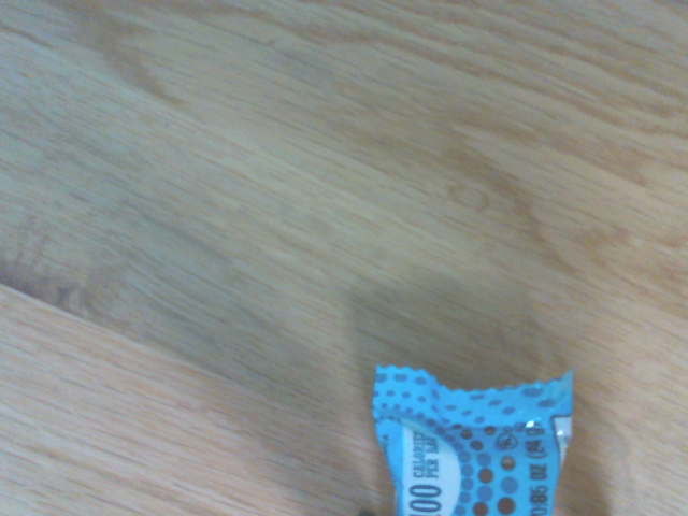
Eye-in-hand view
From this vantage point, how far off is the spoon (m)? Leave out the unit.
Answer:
No spoon in this image.
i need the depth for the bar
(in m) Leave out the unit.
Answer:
0.126
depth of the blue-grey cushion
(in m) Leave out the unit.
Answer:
Not found.
